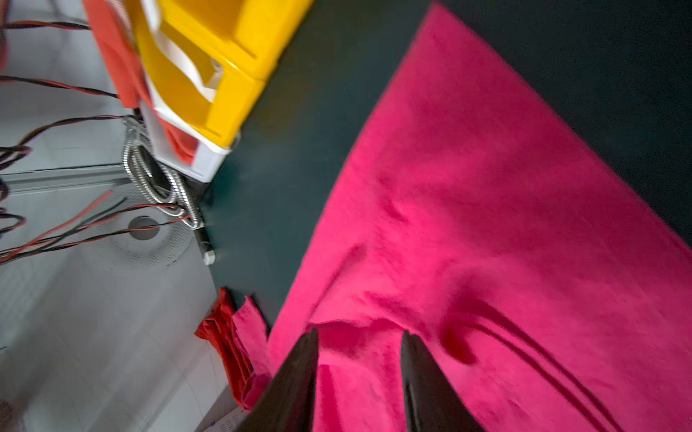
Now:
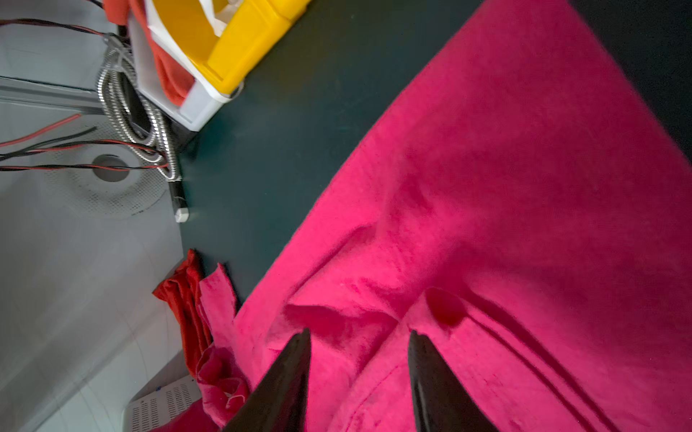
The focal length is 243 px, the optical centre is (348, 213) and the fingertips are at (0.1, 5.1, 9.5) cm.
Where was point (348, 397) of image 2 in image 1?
[374, 404]
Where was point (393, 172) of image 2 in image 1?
[370, 195]
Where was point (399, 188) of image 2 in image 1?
[377, 208]
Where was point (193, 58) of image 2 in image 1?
[193, 124]
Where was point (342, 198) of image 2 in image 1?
[336, 223]
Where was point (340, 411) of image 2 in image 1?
[370, 418]
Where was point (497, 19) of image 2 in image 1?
[424, 57]
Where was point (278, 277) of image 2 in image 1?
[297, 300]
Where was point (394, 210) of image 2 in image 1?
[376, 228]
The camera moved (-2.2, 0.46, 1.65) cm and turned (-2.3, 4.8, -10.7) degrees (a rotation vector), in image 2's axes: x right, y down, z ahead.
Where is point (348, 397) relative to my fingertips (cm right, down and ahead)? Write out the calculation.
In image 1: (374, 404)
Lens distortion: small
Without the rotation = (374, 404) rotated by (2.3, -4.8, 10.7) degrees = (319, 388)
Parallax in x = 319 - 348 = -29 px
Pixels from centre = 319 - 348 = -29 px
Depth = (focal length * move right - pixels from centre * move ahead) / parallax = (243 * (-2.2) - (-29) * 1.65) / (-29) = (-534.6 - (-47.85)) / (-29) = -486.75 / (-29) = 16.8 cm
Right of the camera ~ 0.0 cm
Down from the camera ~ 12.0 cm
From the fingertips = (right, down, depth) - fingertips = (0.0, 12.0, 16.8) - (0.1, 5.1, 9.5) = (-0.1, 6.9, 7.3) cm
Would closing now pinch that exact spot? no
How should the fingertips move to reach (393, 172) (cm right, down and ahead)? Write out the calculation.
In image 1: (370, 195)
Lens distortion: small
Without the rotation = (370, 195) rotated by (2.3, -4.8, 10.7) degrees = (354, 188)
Parallax in x = 354 - 393 = -39 px
Pixels from centre = 354 - 348 = 6 px
Depth = (focal length * move right - pixels from centre * move ahead) / parallax = (243 * (-2.2) - 6 * 1.65) / (-39) = (-534.6 - 9.9) / (-39) = -544.5 / (-39) = 14.0 cm
Right of the camera ~ 2.6 cm
Down from the camera ~ -2.2 cm
From the fingertips = (right, down, depth) - fingertips = (2.6, -2.2, 14.0) - (0.1, 5.1, 9.5) = (2.5, -7.3, 4.5) cm
Would closing now pinch that exact spot? no
